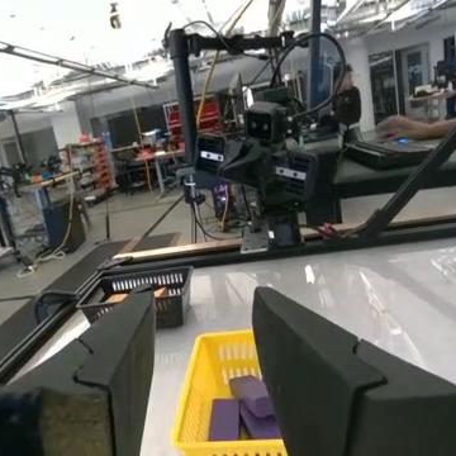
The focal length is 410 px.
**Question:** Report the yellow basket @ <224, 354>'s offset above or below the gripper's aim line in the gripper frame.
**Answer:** Measured in the wrist cam image, the yellow basket @ <224, 354>'s vertical distance from the end effector's aim line is 21.1 cm down.

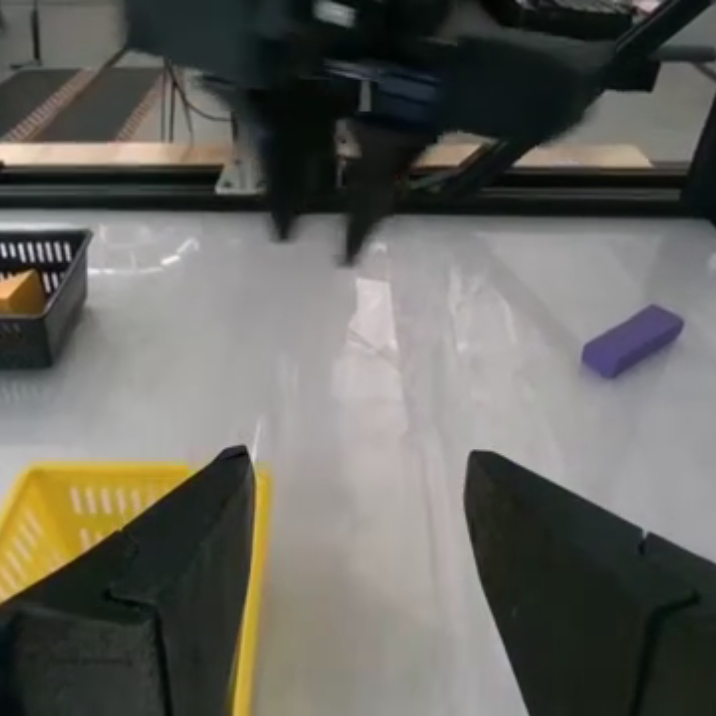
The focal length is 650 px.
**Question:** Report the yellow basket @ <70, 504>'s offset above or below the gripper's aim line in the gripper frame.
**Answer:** Measured in the wrist cam image, the yellow basket @ <70, 504>'s vertical distance from the end effector's aim line is 11.5 cm down.

